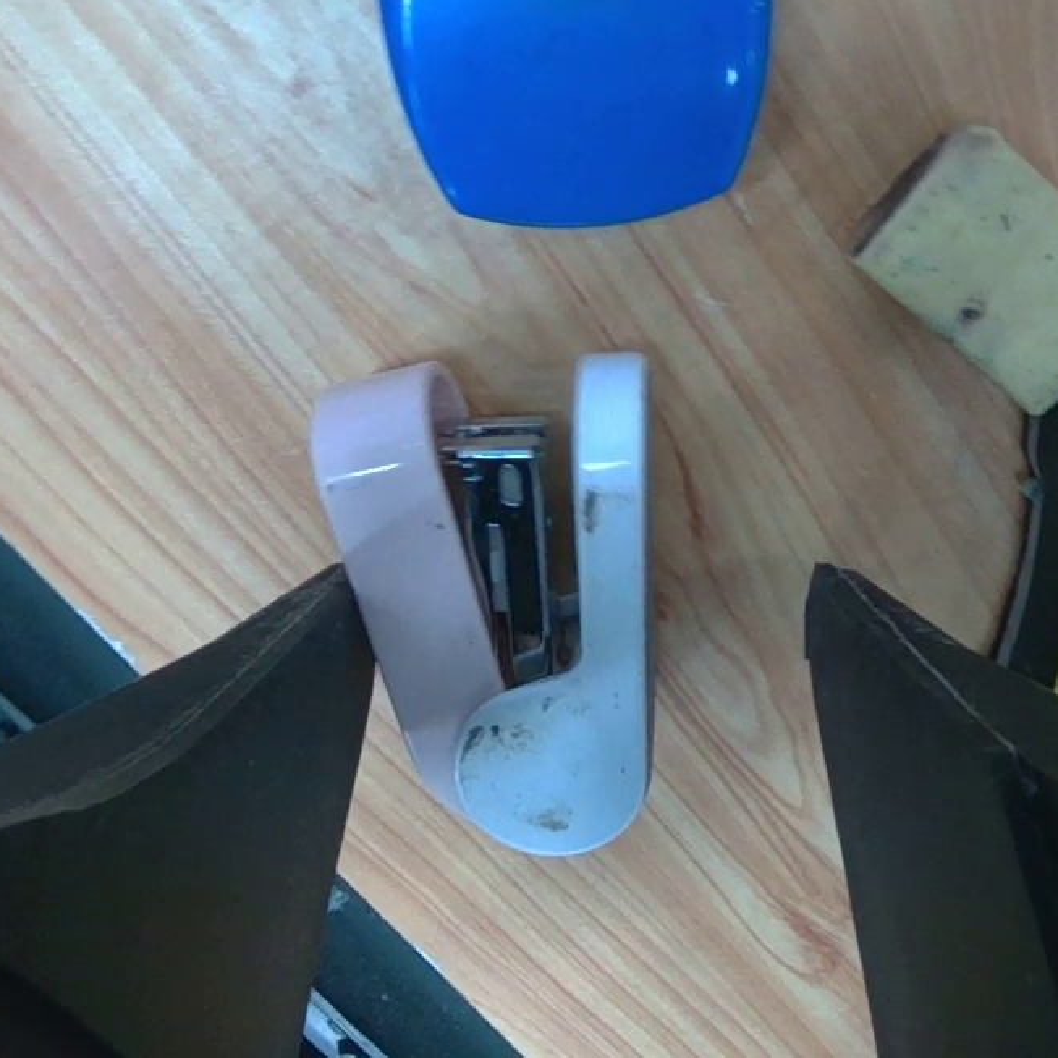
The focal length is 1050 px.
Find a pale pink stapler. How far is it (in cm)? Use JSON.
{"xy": [515, 659], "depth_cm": 13.2}
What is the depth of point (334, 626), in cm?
12.6
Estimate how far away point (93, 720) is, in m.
0.090
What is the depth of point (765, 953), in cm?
18.0
